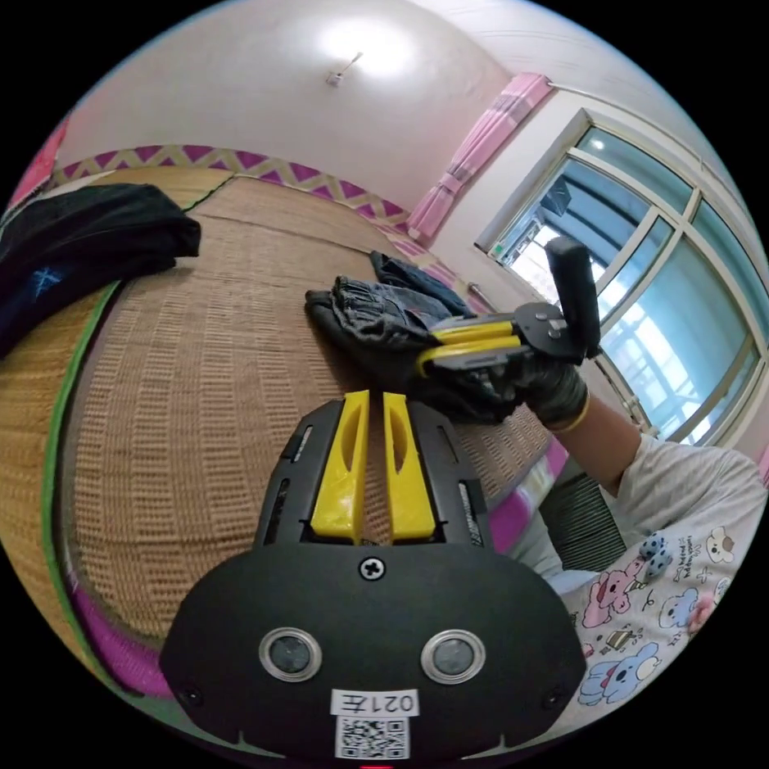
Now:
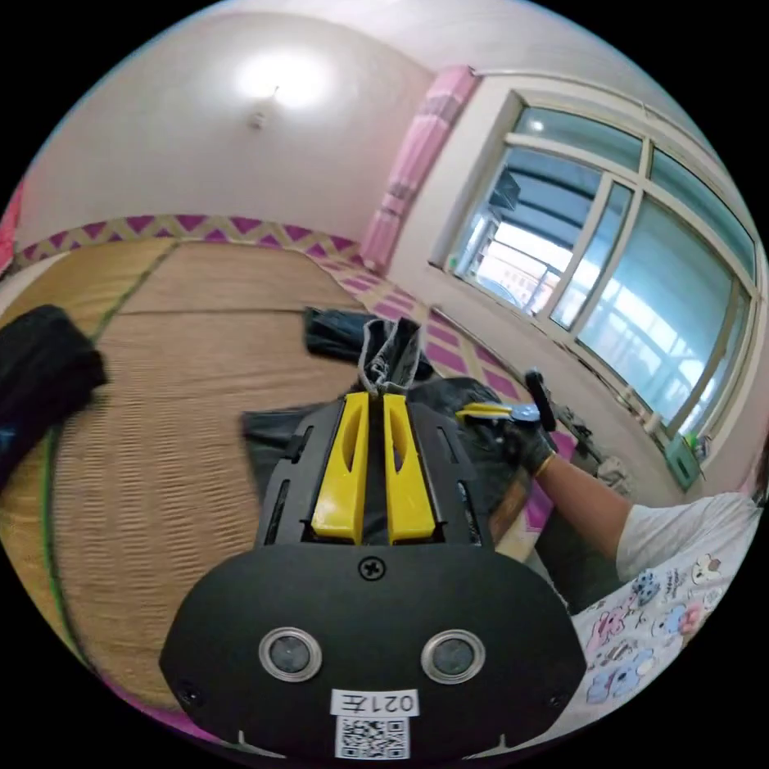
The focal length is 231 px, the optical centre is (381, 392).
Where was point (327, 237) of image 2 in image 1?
[380, 200]
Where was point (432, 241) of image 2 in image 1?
[482, 225]
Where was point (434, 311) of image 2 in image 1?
[472, 289]
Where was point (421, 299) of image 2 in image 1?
[460, 276]
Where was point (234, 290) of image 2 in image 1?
[313, 226]
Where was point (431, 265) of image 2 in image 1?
[477, 247]
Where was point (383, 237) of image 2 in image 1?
[435, 211]
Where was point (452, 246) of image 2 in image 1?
[499, 234]
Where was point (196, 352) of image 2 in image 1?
[302, 265]
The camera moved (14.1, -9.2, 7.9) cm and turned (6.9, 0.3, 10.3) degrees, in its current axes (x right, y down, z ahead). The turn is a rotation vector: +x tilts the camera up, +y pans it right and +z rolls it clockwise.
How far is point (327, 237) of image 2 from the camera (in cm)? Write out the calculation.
Same point in image 1: (380, 200)
Lens distortion: too large to triangulate
Depth by eye ~ 149.8 cm
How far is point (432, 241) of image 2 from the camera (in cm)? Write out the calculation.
Same point in image 1: (482, 225)
Lens distortion: too large to triangulate
Depth by eye ~ 130.5 cm
